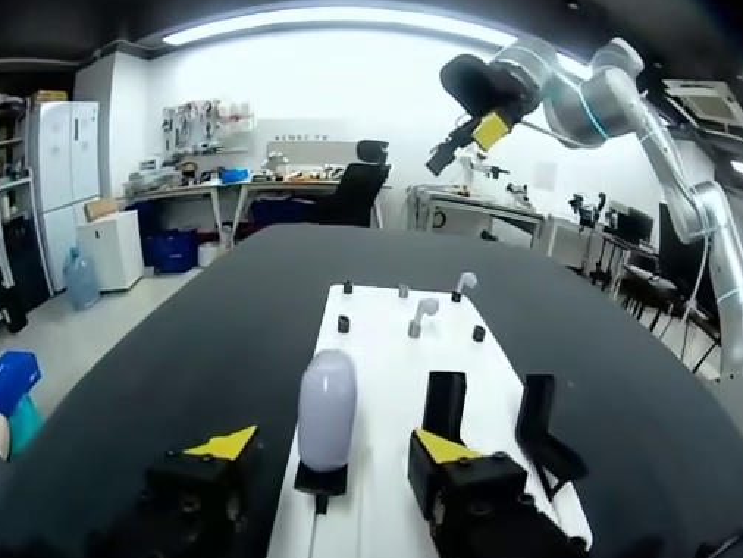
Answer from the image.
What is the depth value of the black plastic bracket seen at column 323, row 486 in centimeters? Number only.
11
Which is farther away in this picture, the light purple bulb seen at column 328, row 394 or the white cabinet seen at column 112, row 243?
white cabinet
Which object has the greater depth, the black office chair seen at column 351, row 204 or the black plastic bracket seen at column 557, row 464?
black office chair
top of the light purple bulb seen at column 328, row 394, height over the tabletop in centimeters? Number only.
7
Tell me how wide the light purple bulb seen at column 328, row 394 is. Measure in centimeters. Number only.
2
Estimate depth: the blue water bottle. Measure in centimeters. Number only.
174
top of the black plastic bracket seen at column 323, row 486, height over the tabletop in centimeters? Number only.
3
